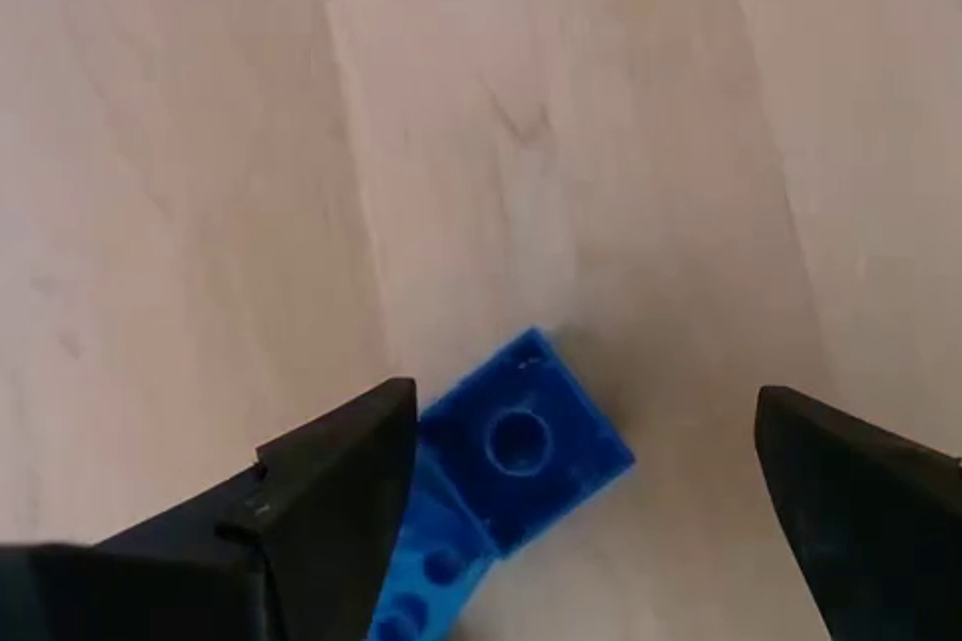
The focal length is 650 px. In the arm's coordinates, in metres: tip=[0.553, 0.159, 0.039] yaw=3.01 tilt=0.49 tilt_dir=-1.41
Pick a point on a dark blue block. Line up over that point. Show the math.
Dark blue block: at (528, 442)
Where the gripper would land: (600, 411)
Error right in the image: about -0.013 m
Error up in the image: about -0.006 m
Image right, in the arm's axes = (cos(yaw), sin(yaw)) = (cos(3.01), sin(3.01)) = (-0.991, 0.131)
Image up, in the arm's axes = (-sin(yaw), cos(yaw)) = (-0.131, -0.991)
Move = error right * image right + error up * image up = -0.013 * (-0.991, 0.131) + (-0.006) * (-0.131, -0.991) = (0.014, 0.004) m
Goal = tip + move = (0.553, 0.159) + (0.014, 0.004) = (0.567, 0.163) m
Length of the move = sqrt(0.014^2 + 0.004^2) = 0.015 m
Lined up before moving (within 0.02 m)? 0.015 < 0.02, so yes
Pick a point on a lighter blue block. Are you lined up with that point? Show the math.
Lighter blue block: at (417, 580)
Where the gripper would land: (600, 411)
Error right in the image: about -0.035 m
Error up in the image: about -0.032 m
Image right, in the arm's axes = (cos(yaw), sin(yaw)) = (cos(3.01), sin(3.01)) = (-0.991, 0.131)
Image up, in the arm's axes = (-sin(yaw), cos(yaw)) = (-0.131, -0.991)
Move = error right * image right + error up * image up = -0.035 * (-0.991, 0.131) + (-0.032) * (-0.131, -0.991) = (0.039, 0.027) m
Goal = tip + move = (0.553, 0.159) + (0.039, 0.027) = (0.592, 0.186) m
Length of the move = sqrt(0.039^2 + 0.027^2) = 0.047 m
Lined up (within 0.02 m)? 0.047 >= 0.02, so no
